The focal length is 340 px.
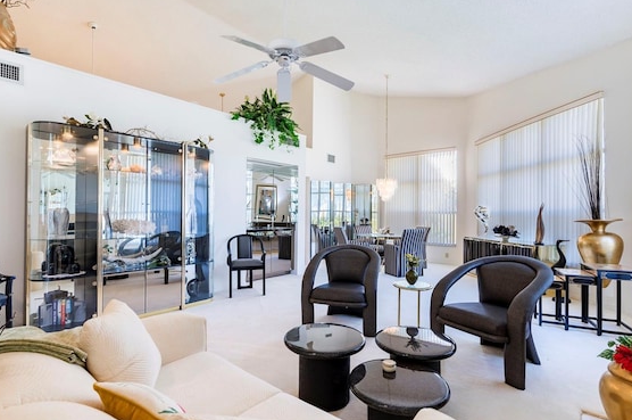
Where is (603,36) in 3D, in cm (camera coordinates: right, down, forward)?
(406, -244, 484)

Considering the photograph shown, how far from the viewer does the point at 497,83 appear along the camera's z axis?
7098 mm

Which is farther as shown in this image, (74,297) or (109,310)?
(74,297)

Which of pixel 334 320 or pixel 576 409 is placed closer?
pixel 576 409

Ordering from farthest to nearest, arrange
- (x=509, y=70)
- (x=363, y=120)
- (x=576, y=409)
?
(x=363, y=120)
(x=509, y=70)
(x=576, y=409)

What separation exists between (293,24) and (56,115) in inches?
135

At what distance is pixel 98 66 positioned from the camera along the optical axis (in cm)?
668

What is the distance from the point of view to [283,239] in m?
6.85

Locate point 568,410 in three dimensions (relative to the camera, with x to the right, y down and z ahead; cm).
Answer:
(168, 133, 226)

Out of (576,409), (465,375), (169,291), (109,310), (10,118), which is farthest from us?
(169,291)

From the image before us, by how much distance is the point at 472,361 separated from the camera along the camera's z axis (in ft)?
9.82

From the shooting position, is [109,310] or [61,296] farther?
[61,296]

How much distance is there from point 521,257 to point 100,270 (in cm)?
445

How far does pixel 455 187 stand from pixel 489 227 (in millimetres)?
1352

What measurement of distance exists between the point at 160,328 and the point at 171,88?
7.38 m

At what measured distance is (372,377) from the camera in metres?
1.95

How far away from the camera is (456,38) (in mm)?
5279

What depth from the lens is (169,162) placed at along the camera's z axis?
15.0 ft

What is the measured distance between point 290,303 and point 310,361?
261 centimetres

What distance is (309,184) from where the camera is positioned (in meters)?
7.74

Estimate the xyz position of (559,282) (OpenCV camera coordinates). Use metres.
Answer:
(2.89, 0.86, 4.05)

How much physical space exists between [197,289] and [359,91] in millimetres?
6555

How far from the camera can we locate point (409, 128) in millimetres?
8978
